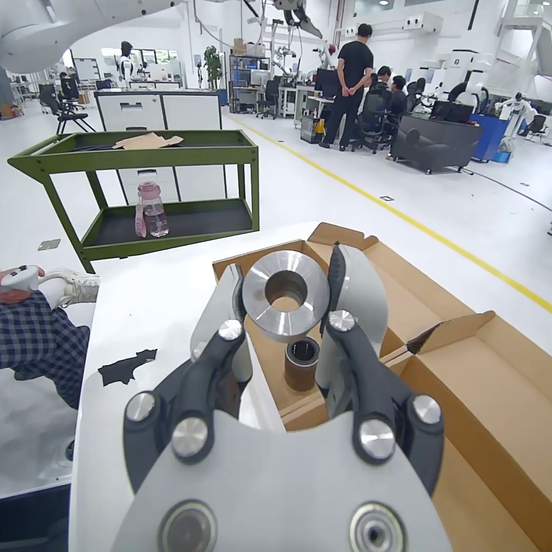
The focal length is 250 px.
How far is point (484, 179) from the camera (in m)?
3.607
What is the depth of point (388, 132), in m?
4.236
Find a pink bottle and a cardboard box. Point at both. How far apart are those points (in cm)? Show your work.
Pink bottle: pixel (150, 217), depth: about 101.4 cm
Cardboard box: pixel (541, 460), depth: about 25.5 cm
Gap across the image: about 97.4 cm
Depth gap = 101.4 - 25.5 = 75.9 cm
Straight-line distance = sqrt(gap across the image^2 + depth gap^2) = sqrt(97.4^2 + 75.9^2) = 123.5 cm
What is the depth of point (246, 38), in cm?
528.3
